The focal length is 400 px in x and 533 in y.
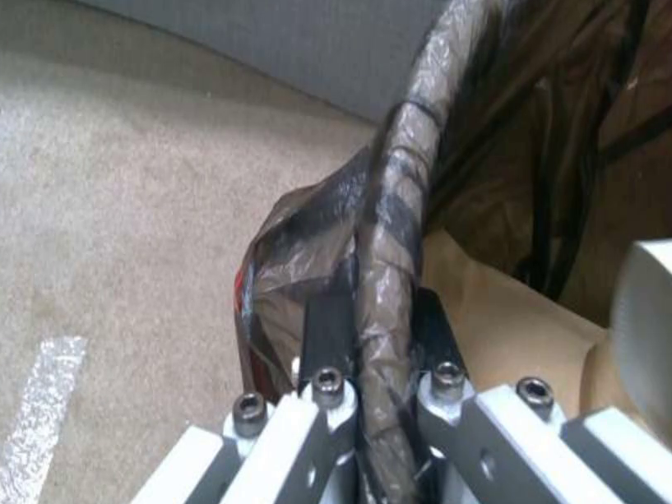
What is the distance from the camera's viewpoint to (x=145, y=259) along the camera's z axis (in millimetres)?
495

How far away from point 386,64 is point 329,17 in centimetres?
9.4

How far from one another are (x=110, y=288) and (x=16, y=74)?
1.039ft

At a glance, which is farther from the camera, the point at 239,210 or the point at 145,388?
the point at 239,210

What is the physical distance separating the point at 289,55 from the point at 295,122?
7.5 centimetres

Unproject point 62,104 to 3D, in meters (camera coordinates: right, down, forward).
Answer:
(-0.391, -0.157, 0.564)

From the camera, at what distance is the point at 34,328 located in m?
0.43

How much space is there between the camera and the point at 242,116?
0.61 metres

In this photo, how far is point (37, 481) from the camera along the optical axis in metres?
0.37

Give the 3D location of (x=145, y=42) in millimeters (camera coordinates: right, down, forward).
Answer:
(-310, -256, 651)

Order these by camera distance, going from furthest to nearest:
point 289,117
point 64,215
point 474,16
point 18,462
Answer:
1. point 289,117
2. point 64,215
3. point 18,462
4. point 474,16

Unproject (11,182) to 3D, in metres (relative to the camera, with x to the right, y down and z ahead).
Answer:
(-0.414, -0.067, 0.501)

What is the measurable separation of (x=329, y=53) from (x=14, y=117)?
0.44 m

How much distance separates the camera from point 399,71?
58.0 centimetres

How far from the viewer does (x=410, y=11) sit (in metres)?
0.53

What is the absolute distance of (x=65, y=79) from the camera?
1.919ft

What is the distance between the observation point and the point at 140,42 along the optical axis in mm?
648

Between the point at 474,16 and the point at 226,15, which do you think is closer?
the point at 474,16

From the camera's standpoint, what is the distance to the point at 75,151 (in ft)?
1.75

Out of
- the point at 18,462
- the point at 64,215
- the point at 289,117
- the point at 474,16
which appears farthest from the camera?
the point at 289,117

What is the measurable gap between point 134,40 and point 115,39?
2.8 cm

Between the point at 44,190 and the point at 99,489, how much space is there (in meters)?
0.30

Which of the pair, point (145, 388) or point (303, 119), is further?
point (303, 119)
